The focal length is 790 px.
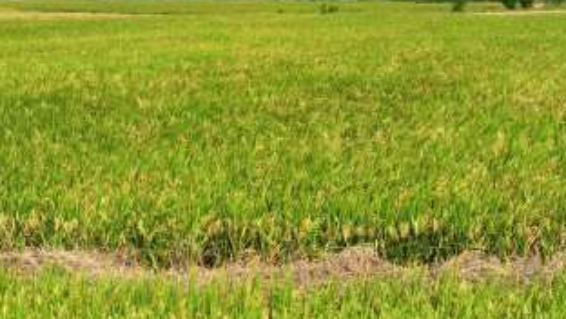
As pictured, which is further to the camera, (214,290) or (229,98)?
(229,98)

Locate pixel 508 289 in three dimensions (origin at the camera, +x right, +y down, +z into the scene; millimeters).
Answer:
(1280, 744, 4739)

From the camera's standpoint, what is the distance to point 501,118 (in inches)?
469

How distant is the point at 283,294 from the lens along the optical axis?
416 centimetres

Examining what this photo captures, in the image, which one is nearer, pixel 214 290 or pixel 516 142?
pixel 214 290

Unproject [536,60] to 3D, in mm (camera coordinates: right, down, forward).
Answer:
(7893, -3131, 26116)

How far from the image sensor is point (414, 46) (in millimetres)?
32974

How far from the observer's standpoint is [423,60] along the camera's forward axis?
24891 mm

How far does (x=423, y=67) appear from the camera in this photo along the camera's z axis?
22.0m

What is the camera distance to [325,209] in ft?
21.3

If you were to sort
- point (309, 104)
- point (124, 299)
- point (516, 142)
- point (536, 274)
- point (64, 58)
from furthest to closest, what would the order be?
point (64, 58) > point (309, 104) > point (516, 142) > point (536, 274) > point (124, 299)

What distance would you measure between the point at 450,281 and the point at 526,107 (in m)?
9.54

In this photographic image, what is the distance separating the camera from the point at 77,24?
57974mm

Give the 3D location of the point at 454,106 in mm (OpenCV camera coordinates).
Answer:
(2788, -887, 13477)

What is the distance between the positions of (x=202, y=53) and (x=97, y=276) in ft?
68.7

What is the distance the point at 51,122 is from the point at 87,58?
41.4 feet

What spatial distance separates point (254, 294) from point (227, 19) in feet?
208

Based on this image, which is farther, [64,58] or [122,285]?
[64,58]

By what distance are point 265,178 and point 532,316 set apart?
3587mm

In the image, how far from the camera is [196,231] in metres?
5.99

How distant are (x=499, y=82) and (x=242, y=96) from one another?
22.6 ft

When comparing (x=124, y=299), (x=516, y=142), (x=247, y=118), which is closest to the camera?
(x=124, y=299)

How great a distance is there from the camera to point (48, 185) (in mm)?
6791
